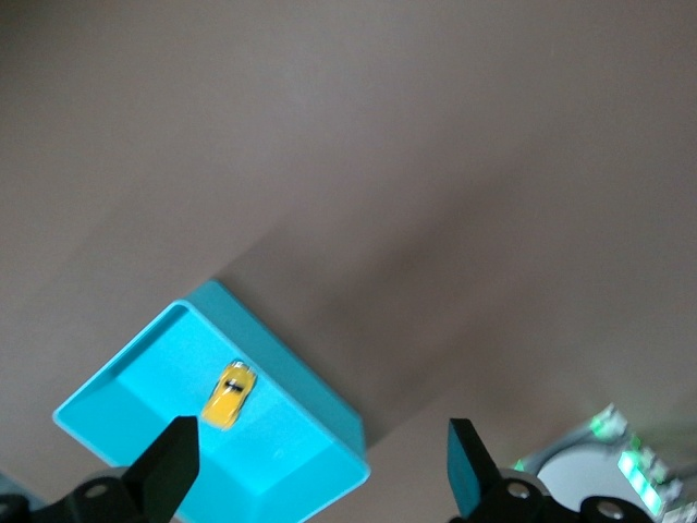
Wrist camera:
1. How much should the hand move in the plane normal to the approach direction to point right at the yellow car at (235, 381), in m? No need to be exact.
Move the gripper 0.15 metres left and 0.13 metres down.
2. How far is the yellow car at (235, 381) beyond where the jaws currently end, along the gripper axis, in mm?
399 millimetres.
